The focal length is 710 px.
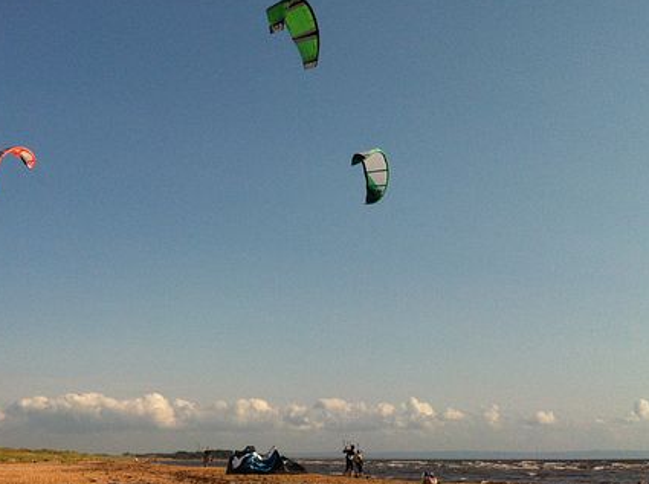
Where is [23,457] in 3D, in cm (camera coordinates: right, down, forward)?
(-2764, 1969, 6264)

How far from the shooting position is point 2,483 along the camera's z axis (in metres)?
28.0

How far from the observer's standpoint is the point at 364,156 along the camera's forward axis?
22.5 meters

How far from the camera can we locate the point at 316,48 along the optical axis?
763 inches

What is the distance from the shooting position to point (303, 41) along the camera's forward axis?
19.5m

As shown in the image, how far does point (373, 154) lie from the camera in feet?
76.2

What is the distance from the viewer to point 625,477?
176 feet

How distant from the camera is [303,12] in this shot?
1898cm

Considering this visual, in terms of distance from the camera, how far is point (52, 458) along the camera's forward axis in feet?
217

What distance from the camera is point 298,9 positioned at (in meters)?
19.0
